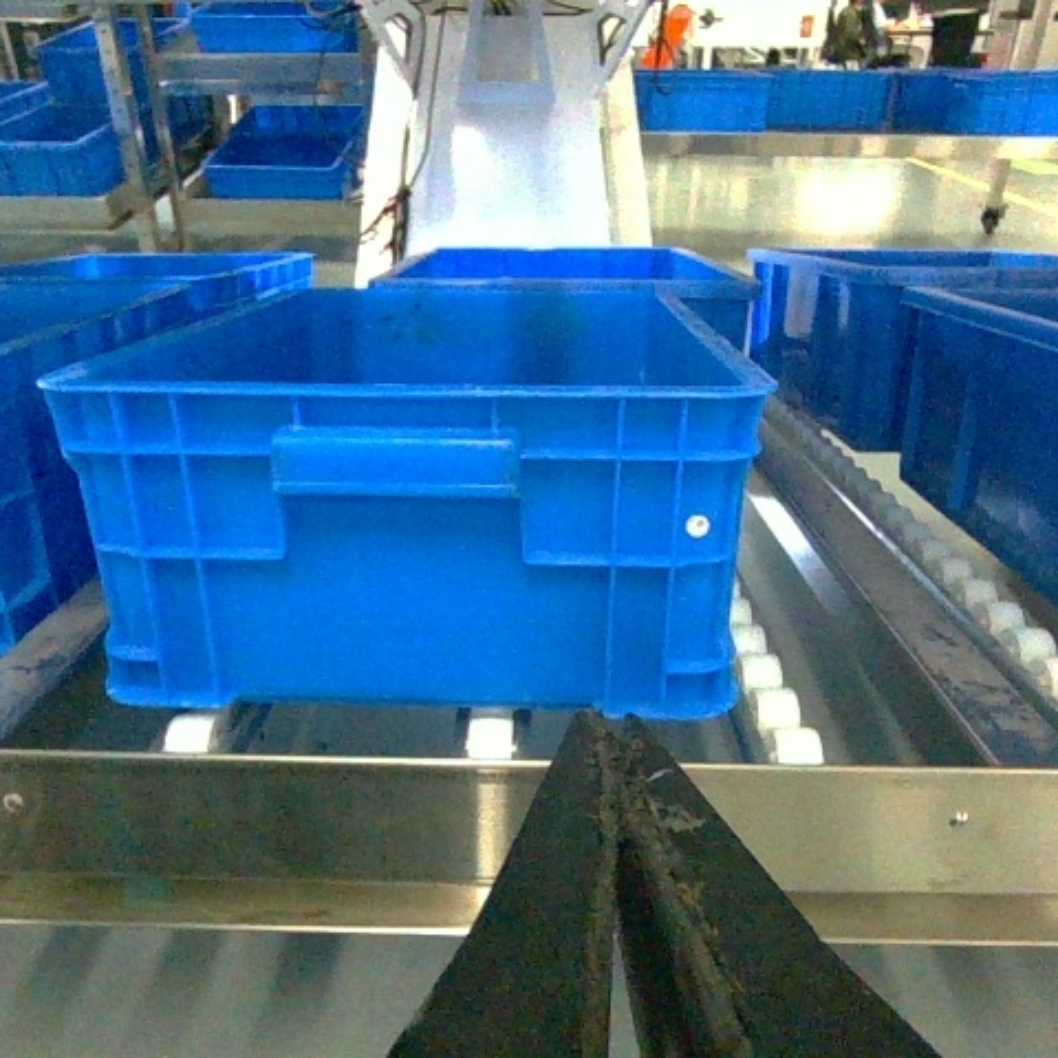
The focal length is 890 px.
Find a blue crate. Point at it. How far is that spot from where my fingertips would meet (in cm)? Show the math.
Where the fingertips would meet: pixel (591, 749), depth ≈ 10.1 cm
Blue crate: pixel (393, 497), depth ≈ 38.5 cm
Forward = object depth − fingertip depth = 38.5 − 10.1 = 28.4 cm
Right of the fingertips ≈ -6.1 cm
Down from the fingertips ≈ -4.6 cm
Distance = √(forward² + right² + down²) = √(28.4² + (-6.1)² + (-4.6)²) = 29.4 cm
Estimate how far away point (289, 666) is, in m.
0.427
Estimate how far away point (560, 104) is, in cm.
131.7
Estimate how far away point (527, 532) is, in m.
0.389
